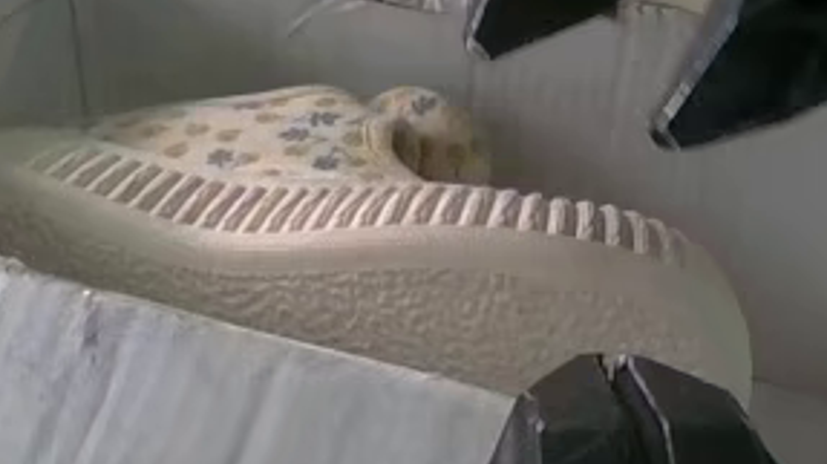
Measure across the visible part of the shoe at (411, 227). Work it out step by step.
Real size ≈ 14.1 cm
Edges: (32, 130), (738, 311)
Apparent size = √((738 - 32)² + (311 - 130)²) = 729 px
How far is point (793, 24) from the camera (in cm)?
13.7
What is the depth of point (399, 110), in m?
0.234
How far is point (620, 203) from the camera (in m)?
0.253
